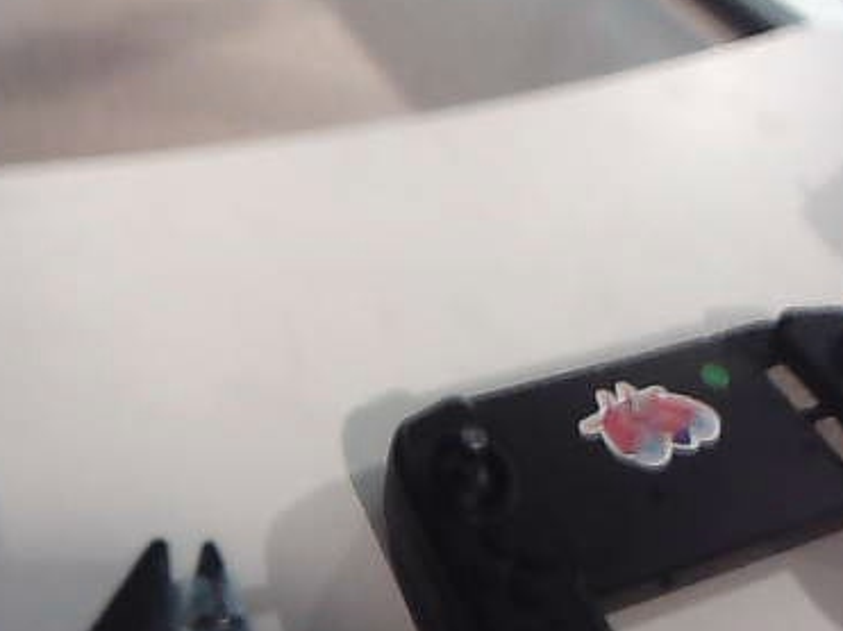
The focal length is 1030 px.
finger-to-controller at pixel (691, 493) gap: 12 inches.
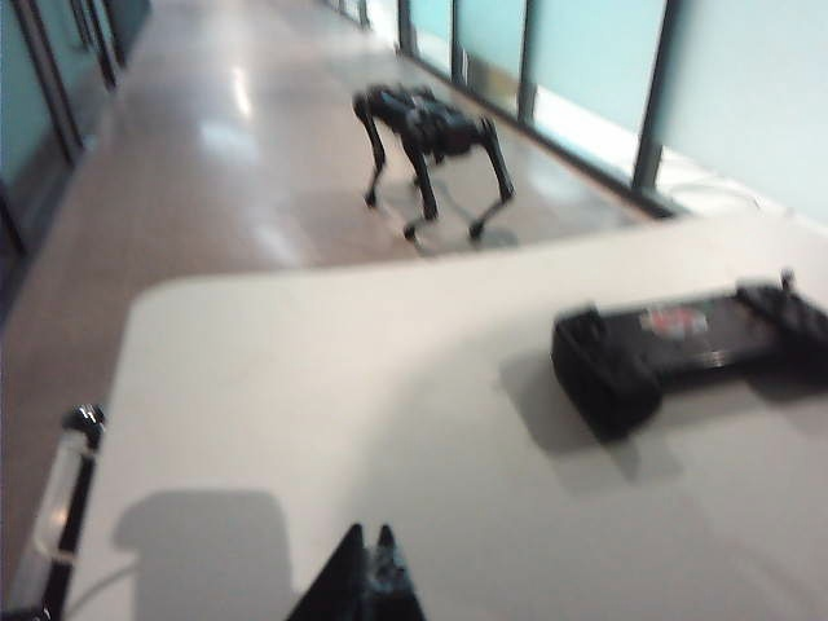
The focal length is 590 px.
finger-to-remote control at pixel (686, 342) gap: 16 inches.
